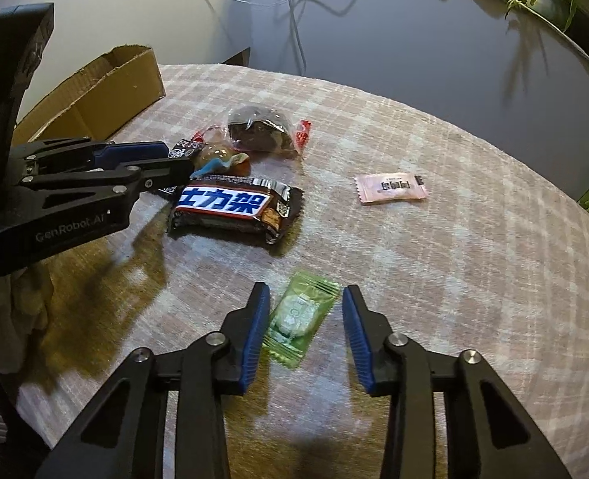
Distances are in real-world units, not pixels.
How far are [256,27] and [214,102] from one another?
0.56m

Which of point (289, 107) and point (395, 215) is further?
point (289, 107)

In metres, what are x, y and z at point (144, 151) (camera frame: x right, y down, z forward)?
(-0.107, -0.060, 0.150)

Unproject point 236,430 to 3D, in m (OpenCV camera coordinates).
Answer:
(-0.028, 0.092, 0.094)

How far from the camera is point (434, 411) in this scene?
4.6cm

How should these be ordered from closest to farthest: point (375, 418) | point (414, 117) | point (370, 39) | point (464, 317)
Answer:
1. point (375, 418)
2. point (464, 317)
3. point (414, 117)
4. point (370, 39)

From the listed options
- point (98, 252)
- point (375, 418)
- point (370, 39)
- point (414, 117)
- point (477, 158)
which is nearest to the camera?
point (375, 418)

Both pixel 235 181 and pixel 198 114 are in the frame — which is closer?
pixel 235 181

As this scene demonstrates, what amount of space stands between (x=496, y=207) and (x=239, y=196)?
18.8cm

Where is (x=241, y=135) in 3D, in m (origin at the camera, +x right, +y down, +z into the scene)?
(-0.036, -0.068, 0.155)

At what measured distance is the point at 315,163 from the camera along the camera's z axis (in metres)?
0.17

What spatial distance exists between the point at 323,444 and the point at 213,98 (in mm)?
285

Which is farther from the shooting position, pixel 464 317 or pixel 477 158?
pixel 477 158

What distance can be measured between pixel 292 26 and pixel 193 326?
704 mm

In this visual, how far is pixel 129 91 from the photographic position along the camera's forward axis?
0.19 meters

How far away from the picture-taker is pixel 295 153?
17.5 cm

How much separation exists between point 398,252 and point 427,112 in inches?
23.17

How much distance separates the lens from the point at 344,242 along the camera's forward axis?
0.466 ft

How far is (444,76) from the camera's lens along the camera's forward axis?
430 millimetres

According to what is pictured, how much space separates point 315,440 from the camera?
0.09 meters

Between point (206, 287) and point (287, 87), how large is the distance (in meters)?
0.20

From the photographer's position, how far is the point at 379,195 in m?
0.15

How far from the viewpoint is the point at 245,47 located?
57.3cm
